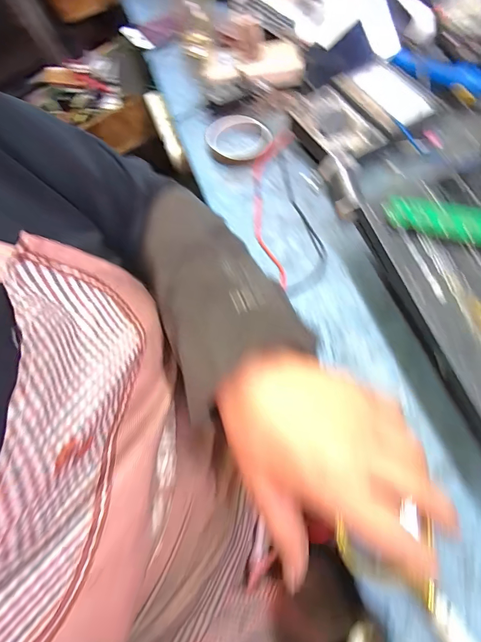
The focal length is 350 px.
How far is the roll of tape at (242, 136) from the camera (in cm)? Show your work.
Opposite edges: (204, 139), (272, 139)
Real size ≈ 9.7 cm
Size in pixels = 272 - 204 = 68 px
Depth = focal length * real size / size in pixels = 350 * 9.7 / 68 = 49.9 cm
